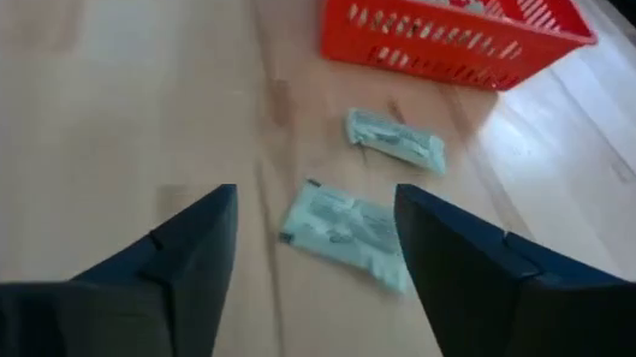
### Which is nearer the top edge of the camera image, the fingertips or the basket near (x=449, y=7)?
the basket near (x=449, y=7)

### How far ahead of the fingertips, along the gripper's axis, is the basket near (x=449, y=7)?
10.8 centimetres

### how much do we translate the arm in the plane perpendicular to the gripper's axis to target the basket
6.9 centimetres to the right; 4.9 centimetres up

